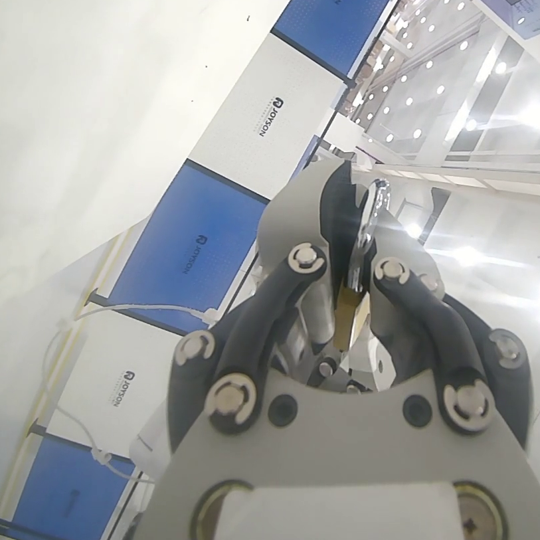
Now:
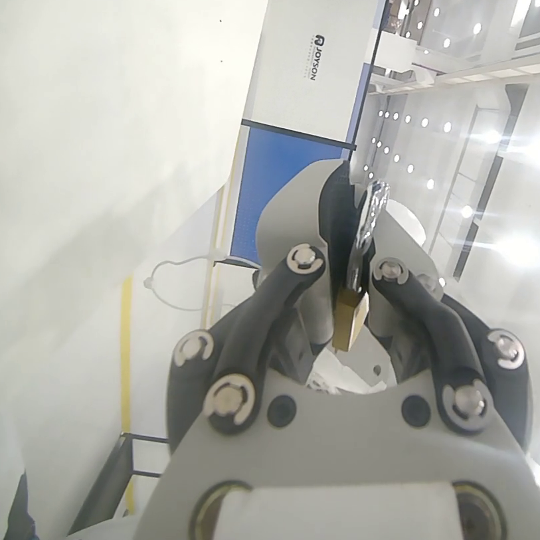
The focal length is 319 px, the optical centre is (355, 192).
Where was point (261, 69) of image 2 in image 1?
[212, 111]
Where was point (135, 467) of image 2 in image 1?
out of view
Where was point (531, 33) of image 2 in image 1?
[459, 150]
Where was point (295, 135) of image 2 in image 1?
[227, 183]
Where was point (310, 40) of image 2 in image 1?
[269, 101]
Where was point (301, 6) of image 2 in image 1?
[269, 69]
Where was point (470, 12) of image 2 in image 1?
[414, 119]
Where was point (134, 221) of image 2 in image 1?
[44, 241]
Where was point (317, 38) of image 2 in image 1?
[276, 101]
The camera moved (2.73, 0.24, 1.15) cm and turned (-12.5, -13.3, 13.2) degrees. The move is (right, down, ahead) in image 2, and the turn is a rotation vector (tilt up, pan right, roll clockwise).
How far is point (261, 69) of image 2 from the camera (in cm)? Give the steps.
Same point in image 1: (212, 111)
Lens distortion: small
With the camera's turn undone = (212, 111) rotated by (12.5, 13.3, -13.2) degrees = (265, 69)
Disparity in x = 265 - 261 = 4 px, too small to triangulate
Depth ≈ 290.4 cm
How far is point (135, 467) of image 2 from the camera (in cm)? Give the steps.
Same point in image 1: out of view, so can't triangulate
Depth ≈ 202.8 cm
